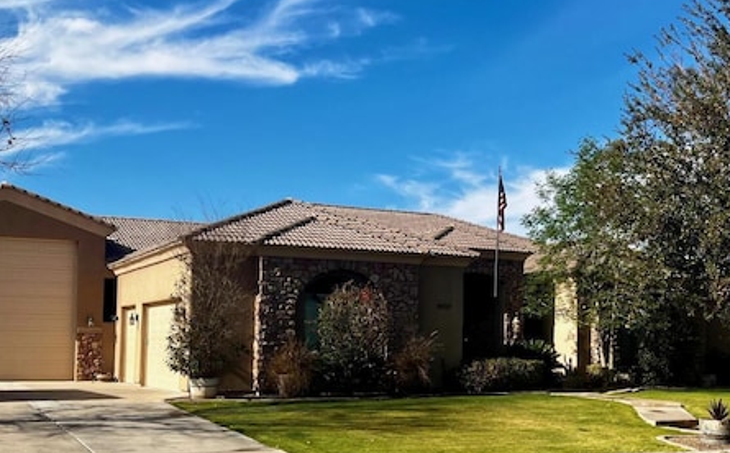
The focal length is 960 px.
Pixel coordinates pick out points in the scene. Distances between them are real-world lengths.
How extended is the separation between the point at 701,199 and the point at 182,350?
1298 centimetres

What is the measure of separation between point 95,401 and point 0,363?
8.67m

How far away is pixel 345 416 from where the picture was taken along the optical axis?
18962 millimetres

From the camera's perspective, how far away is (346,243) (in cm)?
2471

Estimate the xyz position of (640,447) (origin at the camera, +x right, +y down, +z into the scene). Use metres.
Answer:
(4.62, 3.70, 16.29)

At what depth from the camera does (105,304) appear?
3128cm

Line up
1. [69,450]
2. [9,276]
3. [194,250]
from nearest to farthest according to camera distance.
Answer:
[69,450] → [194,250] → [9,276]

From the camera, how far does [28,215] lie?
29.4 m

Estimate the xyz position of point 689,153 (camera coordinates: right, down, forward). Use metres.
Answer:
(4.77, -1.07, 14.23)

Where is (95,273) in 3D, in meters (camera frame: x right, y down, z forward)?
(-8.60, 1.50, 30.29)

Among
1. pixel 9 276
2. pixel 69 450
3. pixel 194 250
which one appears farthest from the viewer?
pixel 9 276

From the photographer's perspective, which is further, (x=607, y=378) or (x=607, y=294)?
(x=607, y=378)

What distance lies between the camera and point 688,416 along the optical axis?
20.6 m

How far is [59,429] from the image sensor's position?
55.5 ft

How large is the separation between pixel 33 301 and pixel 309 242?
1059 centimetres

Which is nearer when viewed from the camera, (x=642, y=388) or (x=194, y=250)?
(x=194, y=250)

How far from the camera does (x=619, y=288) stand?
15490 mm

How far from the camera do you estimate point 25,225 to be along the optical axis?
29.4 metres

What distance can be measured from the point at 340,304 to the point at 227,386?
3404 mm

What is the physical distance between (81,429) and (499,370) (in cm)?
1249

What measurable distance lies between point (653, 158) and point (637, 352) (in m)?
17.4

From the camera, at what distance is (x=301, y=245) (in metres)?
23.9
